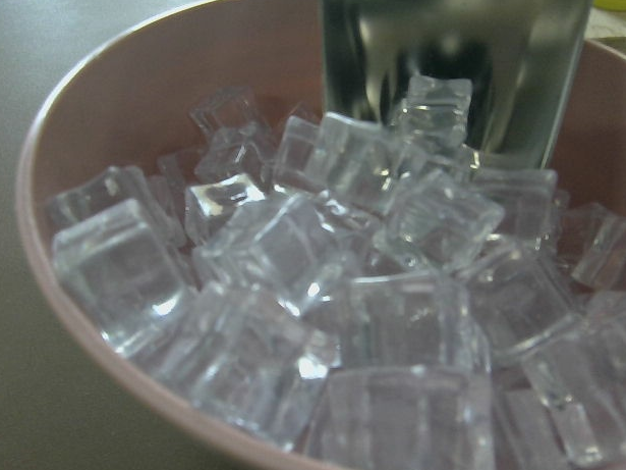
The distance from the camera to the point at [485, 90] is 172 millimeters.
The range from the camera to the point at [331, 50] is 180 millimeters.
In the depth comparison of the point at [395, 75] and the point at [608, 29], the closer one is the point at [395, 75].
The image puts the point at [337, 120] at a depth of 186 millimeters.
